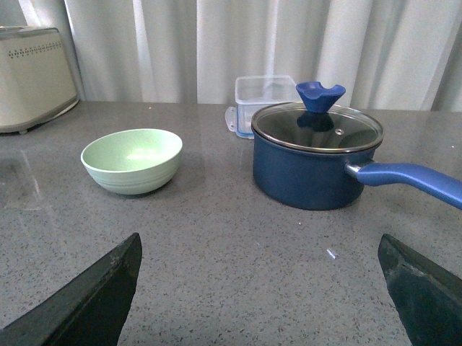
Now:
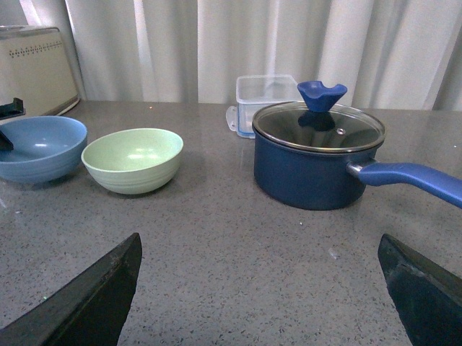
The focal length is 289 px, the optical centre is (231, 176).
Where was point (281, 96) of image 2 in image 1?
[280, 97]
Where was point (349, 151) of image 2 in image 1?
[347, 151]
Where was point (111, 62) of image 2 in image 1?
[110, 62]
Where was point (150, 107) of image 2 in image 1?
[149, 108]
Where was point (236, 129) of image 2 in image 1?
[235, 129]
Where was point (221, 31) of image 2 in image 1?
[221, 32]
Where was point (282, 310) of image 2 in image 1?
[281, 309]
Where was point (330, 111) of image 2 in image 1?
[329, 111]
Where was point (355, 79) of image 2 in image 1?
[354, 80]
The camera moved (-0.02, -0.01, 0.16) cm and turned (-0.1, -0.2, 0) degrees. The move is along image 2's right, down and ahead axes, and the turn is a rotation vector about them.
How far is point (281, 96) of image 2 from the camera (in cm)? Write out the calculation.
In image 1: (280, 97)
Lens distortion: small
Corrected for the turn = (280, 97) rotated by (0.1, 0.2, 0) degrees = (281, 96)
Parallax in x = 281 - 281 = 0 px, too small to triangulate
Estimated depth ≈ 72.9 cm
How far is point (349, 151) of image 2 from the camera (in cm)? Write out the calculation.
In image 1: (347, 151)
Lens distortion: small
Corrected for the turn = (347, 151) rotated by (0.1, 0.2, 0) degrees = (348, 150)
Parallax in x = 348 - 349 = -1 px, too small to triangulate
Estimated depth ≈ 31.7 cm
